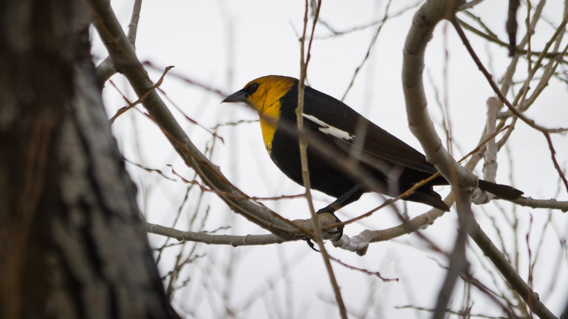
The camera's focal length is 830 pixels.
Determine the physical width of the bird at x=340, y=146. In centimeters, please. 8.0 centimeters
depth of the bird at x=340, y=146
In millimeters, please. 619 millimeters
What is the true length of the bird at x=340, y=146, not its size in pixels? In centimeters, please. 23.0 centimeters
